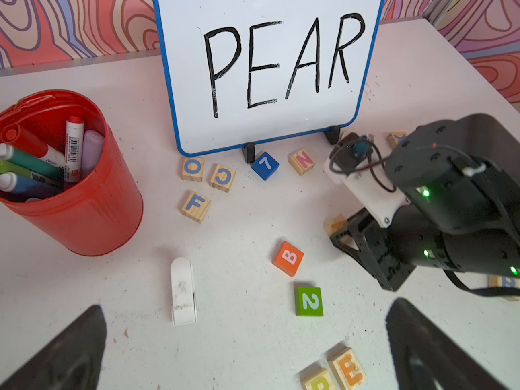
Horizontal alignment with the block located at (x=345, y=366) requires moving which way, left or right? Right
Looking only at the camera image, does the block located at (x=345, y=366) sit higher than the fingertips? No
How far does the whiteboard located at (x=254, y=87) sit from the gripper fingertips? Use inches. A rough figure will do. 12 inches
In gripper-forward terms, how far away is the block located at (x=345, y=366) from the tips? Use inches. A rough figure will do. 4 inches
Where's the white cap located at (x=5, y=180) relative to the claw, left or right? Left
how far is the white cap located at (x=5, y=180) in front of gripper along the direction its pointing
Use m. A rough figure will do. 0.13 meters
